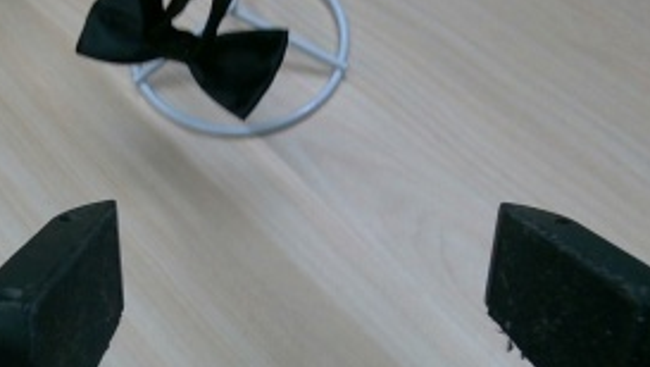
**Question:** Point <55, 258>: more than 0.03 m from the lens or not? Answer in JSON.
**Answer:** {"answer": true}

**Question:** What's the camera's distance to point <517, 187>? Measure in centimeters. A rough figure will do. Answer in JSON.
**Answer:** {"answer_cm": 30}

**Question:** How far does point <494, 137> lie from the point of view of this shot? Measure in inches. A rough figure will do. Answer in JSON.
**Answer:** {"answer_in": 12}

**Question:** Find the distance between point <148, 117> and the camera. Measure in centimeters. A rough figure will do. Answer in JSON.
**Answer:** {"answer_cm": 29}

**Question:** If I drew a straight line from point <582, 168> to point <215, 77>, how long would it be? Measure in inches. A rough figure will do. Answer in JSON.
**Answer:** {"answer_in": 8}

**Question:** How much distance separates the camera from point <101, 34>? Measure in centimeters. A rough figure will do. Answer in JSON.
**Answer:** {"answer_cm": 20}

